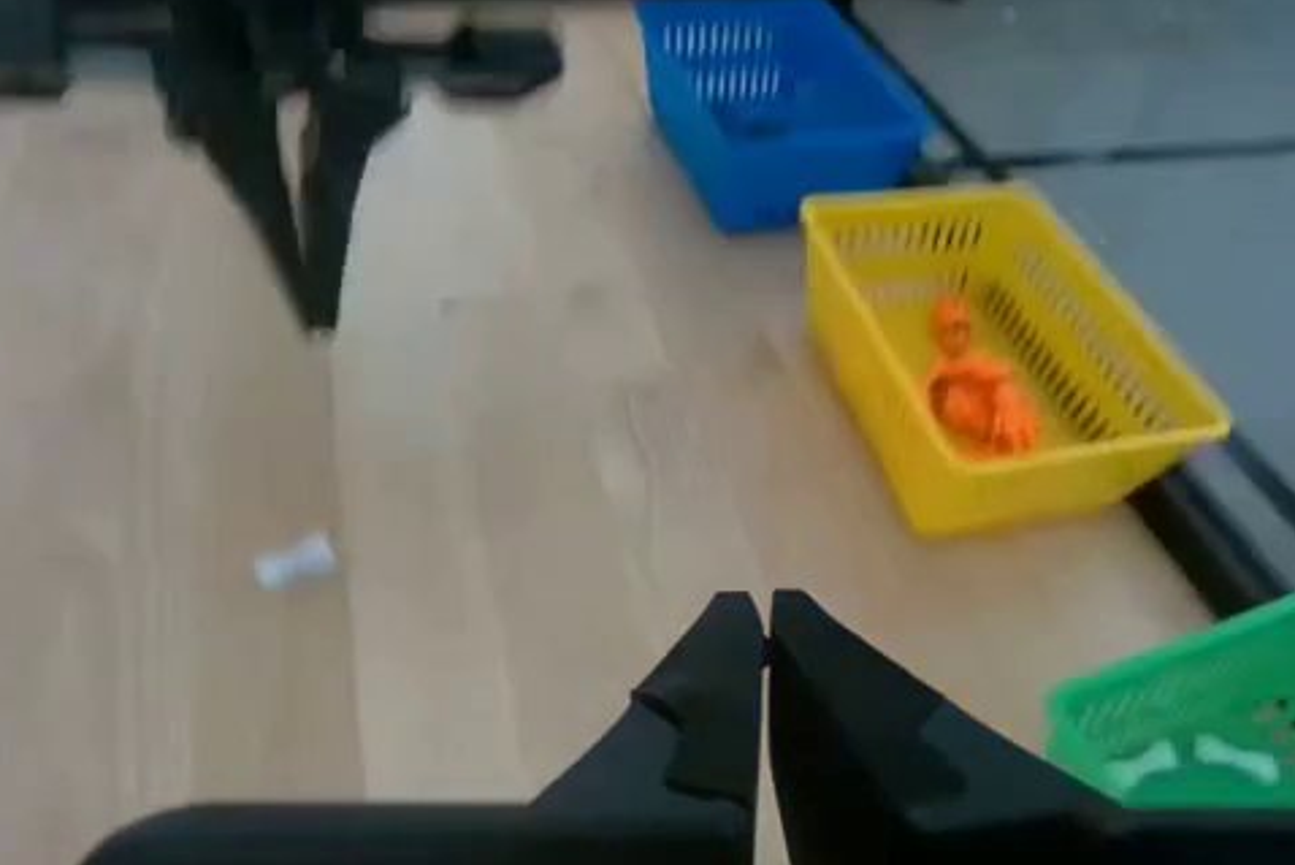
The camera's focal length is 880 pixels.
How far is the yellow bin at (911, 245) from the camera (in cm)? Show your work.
Physical span ~ 15.3 cm
Edges: (927, 191), (1088, 508)
Apparent span = sqrt((1088 - 927)**2 + (508 - 191)**2) = 356 px
Distance = focal length * physical span / apparent span = 880 * 15.3 / 356 = 37.8 cm
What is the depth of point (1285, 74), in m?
2.79
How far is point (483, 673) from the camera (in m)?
0.28
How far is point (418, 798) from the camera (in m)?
0.25
